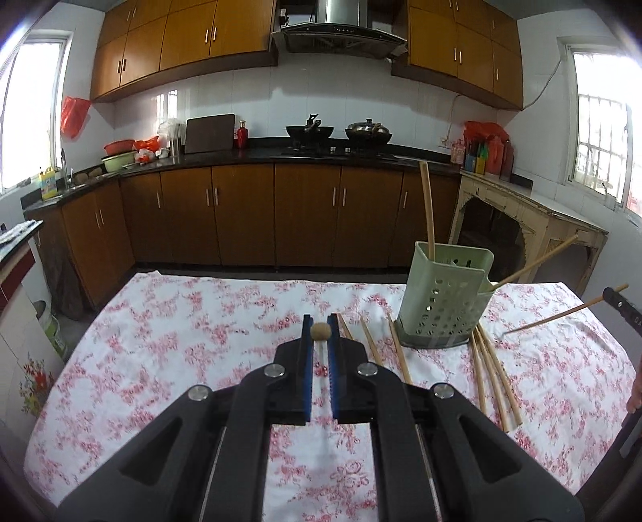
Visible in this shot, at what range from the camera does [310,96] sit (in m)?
1.581

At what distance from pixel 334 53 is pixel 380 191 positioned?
1196 millimetres

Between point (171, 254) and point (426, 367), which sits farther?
point (171, 254)

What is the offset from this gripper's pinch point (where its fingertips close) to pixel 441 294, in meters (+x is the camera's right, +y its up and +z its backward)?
(0.155, -0.007, -0.156)

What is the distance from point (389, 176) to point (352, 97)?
2.659ft

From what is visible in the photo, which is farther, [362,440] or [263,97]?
[263,97]

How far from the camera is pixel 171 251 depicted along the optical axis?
152.9 centimetres

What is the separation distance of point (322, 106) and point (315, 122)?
0.499 meters

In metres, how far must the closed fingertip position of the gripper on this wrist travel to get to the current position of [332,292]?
0.320

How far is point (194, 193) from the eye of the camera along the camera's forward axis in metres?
1.340

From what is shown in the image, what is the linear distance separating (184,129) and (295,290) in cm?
195.3

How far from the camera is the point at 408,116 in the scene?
1.665 metres

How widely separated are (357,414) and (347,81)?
81.33 inches

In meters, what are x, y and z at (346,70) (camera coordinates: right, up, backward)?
(0.206, 1.481, -1.483)

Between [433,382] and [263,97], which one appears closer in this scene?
[433,382]

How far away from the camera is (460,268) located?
263 mm

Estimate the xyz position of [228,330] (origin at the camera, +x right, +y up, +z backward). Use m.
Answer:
(-0.140, -0.104, -0.345)

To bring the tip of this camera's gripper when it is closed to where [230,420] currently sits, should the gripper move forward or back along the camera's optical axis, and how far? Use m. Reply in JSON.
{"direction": "back", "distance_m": 0.076}

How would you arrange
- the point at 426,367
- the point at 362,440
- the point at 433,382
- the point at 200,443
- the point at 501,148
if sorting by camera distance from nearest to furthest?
the point at 200,443 → the point at 362,440 → the point at 433,382 → the point at 426,367 → the point at 501,148

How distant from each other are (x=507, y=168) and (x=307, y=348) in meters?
2.276

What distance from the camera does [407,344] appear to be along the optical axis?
1.107 ft

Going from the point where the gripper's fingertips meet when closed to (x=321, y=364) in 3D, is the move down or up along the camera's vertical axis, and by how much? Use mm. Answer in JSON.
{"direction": "down", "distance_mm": 101}

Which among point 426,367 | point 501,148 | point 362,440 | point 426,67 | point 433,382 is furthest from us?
point 501,148

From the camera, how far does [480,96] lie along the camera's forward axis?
4.634 feet

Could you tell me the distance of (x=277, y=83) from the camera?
151.3 centimetres

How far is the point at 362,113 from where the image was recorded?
65.17 inches

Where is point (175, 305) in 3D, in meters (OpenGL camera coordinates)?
(-0.256, -0.077, -0.376)
